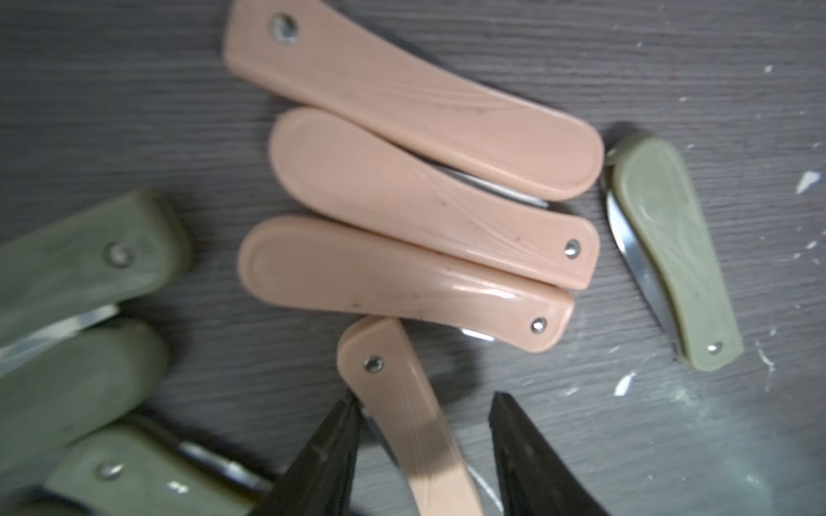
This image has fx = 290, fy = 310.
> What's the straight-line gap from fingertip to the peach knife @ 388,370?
~0.023 meters
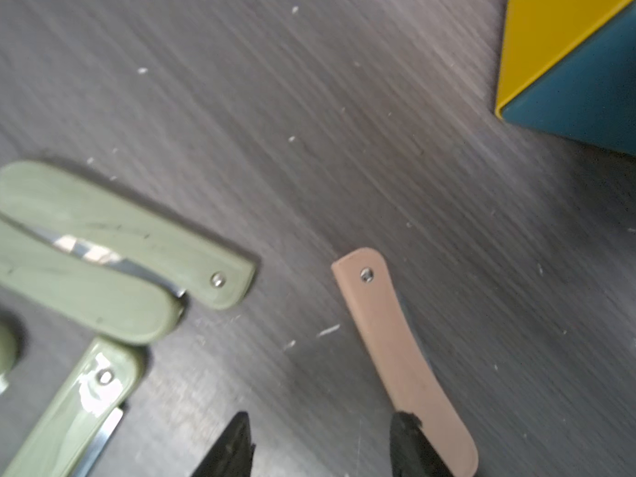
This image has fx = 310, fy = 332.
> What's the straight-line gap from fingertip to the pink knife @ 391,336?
~0.048 meters
